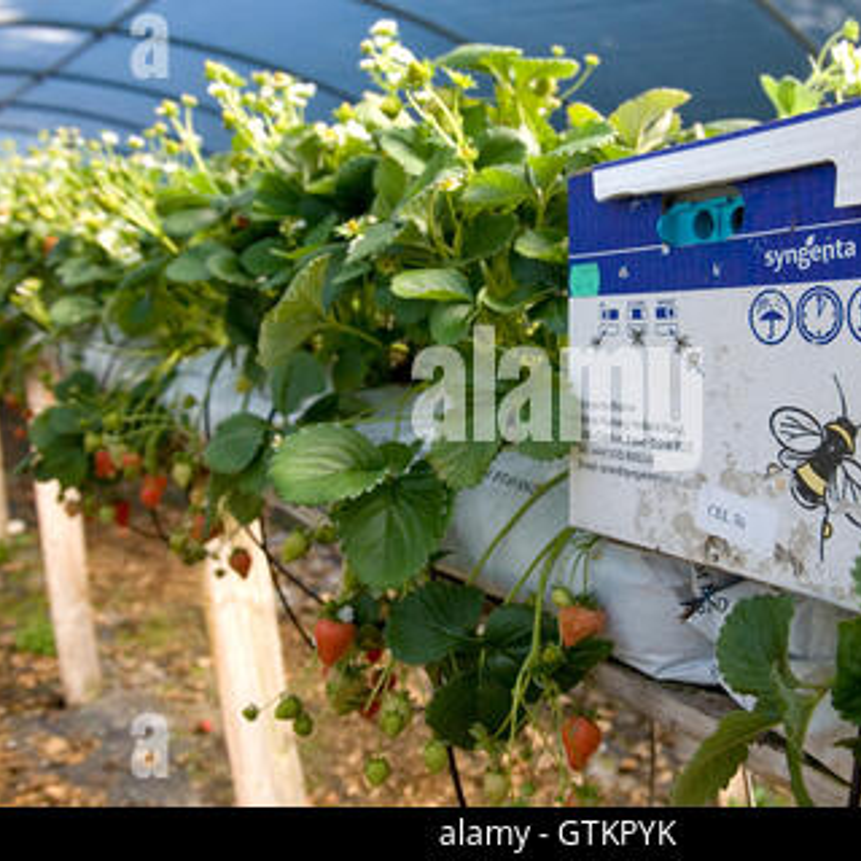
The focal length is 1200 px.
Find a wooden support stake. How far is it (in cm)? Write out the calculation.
Location: (65, 577)
Endpoints: (33, 372), (84, 700)
Apparent span = sqrt((84 - 33)^2 + (700 - 372)^2) = 332 px
Actual span ≈ 82.9 cm
Depth = focal length * actual span / apparent span = 1200 * 82.9 / 332 = 299.6 cm
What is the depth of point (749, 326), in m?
0.62
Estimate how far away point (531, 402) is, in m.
0.72
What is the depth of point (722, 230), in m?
0.63
